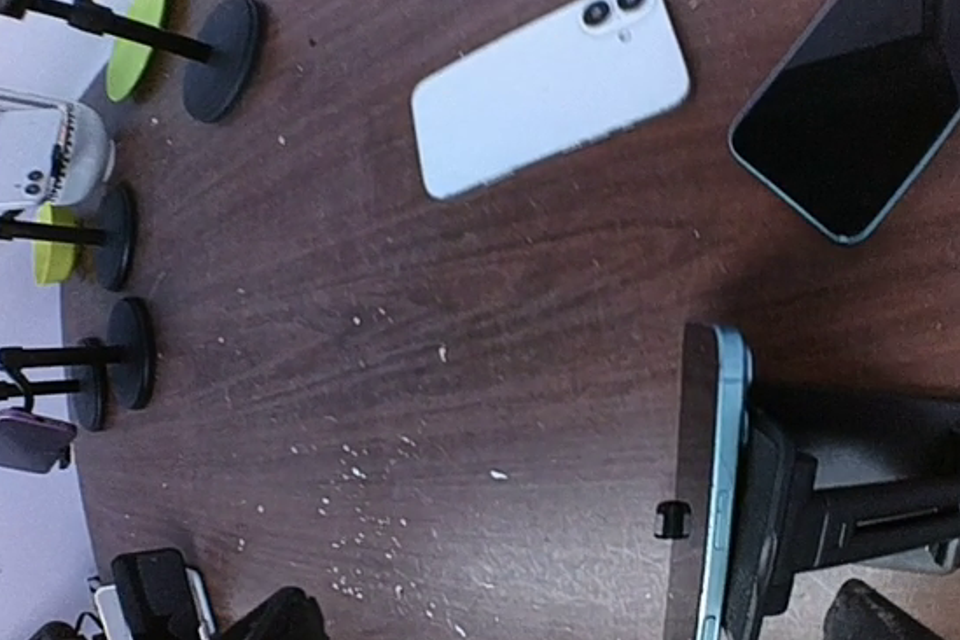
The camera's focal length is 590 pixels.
> From the wrist camera's view, which side of the blue-edged phone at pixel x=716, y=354 faces toward the gripper: left or right?
left
> Would it be wrong to say the gripper is to the right of the blue-edged phone in the wrist camera image?
yes
